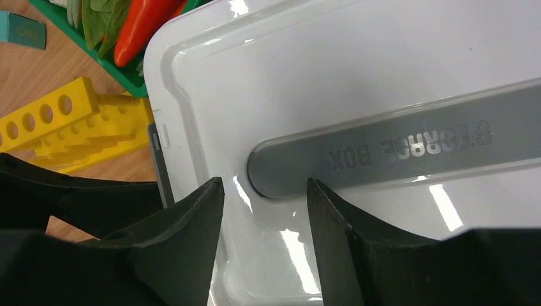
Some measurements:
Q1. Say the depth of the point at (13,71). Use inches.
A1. About 17.4 inches.

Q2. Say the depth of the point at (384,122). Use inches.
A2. About 5.3 inches.

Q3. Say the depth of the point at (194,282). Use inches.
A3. About 3.6 inches.

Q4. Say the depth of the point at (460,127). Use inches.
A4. About 4.9 inches.

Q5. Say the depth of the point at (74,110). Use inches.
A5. About 11.2 inches.

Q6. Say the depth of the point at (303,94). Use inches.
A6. About 5.7 inches.

